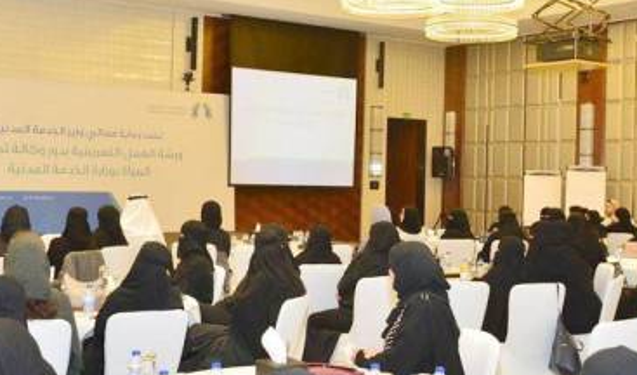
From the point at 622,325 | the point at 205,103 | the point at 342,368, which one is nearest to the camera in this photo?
the point at 342,368

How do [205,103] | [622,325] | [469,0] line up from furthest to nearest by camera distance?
1. [205,103]
2. [469,0]
3. [622,325]

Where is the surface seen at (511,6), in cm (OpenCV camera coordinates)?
(238, -224, 1172)

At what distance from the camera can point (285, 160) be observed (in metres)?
15.4

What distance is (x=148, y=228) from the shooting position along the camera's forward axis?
10.1m

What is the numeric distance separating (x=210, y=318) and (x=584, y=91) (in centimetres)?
1086

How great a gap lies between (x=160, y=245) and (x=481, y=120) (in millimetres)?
13107

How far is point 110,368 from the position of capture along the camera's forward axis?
477 centimetres

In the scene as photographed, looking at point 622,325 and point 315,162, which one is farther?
point 315,162

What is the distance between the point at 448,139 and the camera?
59.4ft

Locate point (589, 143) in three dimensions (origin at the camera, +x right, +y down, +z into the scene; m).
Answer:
(4.43, -0.72, 15.52)

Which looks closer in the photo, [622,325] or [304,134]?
[622,325]

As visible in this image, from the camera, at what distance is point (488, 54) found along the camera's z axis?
17445 mm

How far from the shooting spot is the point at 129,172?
46.0 ft

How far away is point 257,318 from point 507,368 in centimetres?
171

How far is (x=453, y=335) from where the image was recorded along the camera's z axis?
4.35m

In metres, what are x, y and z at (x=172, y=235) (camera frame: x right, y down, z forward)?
(-2.16, 0.71, 14.24)

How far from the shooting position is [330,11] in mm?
14967

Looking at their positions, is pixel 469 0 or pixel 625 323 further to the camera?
pixel 469 0

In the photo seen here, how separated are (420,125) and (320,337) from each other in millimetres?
11302

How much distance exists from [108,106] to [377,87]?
210 inches

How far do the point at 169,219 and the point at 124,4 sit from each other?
10.7 feet

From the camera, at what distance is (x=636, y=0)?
13277mm
